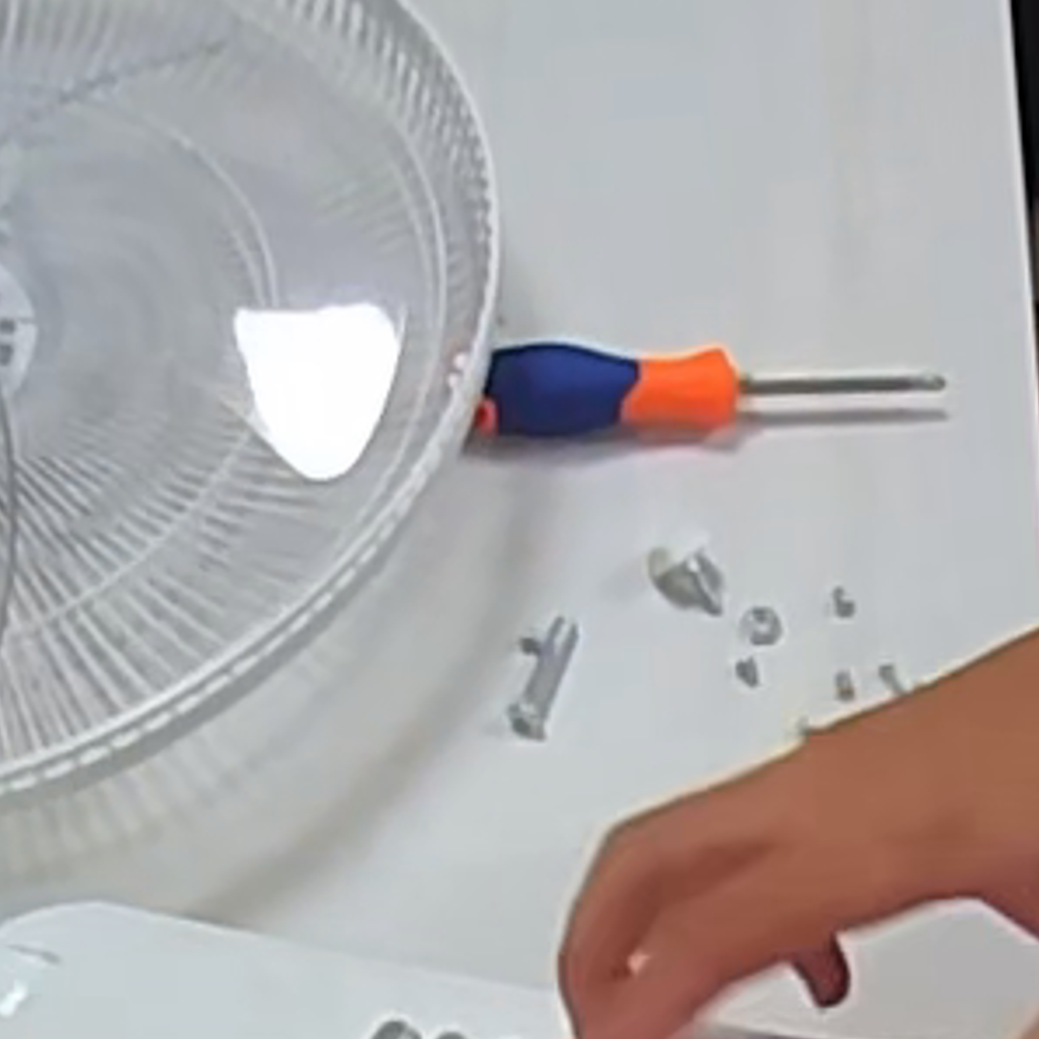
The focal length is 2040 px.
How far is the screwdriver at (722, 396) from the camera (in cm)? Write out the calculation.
Edges: (486, 370), (944, 393)
Physical span across the line of sight ≈ 17.1 cm
Span in the image = √((944 − 486)² + (393 − 370)²) = 459 px
Distance = focal length × physical span / span in the image = 2040 × 17.1 / 459 = 76.0 cm
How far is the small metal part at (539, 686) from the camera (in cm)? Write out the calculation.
Edges: (560, 615), (516, 737)
Physical span across the line of sight ≈ 4.6 cm
Span in the image = √((560 − 516)² + (737 − 615)²) = 130 px
Distance = focal length × physical span / span in the image = 2040 × 4.6 / 130 = 72.2 cm
